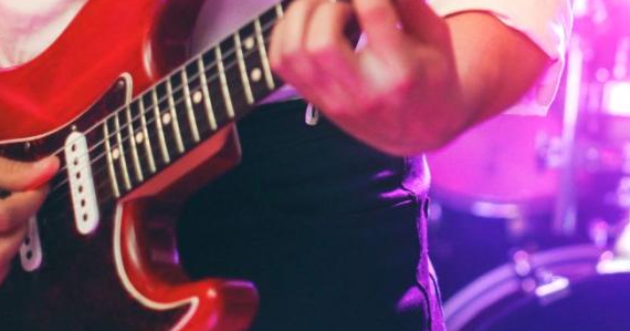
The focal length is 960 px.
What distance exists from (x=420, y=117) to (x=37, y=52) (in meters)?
0.58

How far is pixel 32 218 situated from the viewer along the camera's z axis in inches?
41.6

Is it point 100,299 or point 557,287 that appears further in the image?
point 557,287

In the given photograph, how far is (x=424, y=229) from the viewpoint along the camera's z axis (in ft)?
3.48

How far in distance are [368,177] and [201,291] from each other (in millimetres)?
220

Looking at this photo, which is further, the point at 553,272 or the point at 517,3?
the point at 553,272

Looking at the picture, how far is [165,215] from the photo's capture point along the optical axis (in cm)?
97

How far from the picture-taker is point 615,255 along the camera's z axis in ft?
7.56

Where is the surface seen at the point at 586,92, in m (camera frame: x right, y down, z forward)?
(1.05, -0.28, 3.65)

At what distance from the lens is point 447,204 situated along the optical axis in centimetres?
399

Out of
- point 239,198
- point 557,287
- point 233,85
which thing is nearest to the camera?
point 233,85

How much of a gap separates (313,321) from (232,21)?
0.33 metres

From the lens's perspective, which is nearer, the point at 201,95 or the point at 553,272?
the point at 201,95

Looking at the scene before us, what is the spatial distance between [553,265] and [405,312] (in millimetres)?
1343

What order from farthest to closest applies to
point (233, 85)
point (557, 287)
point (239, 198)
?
point (557, 287) → point (239, 198) → point (233, 85)

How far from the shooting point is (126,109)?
961 millimetres

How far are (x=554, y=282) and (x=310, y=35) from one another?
159 centimetres

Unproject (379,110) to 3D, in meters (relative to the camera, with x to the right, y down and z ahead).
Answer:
(0.05, -0.04, 0.73)

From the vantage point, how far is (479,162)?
409 cm

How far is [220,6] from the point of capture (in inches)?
41.1

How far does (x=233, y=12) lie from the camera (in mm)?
1038

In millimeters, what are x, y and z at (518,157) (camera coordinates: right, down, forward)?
(882, -33, 4119)

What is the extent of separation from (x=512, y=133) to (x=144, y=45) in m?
3.32
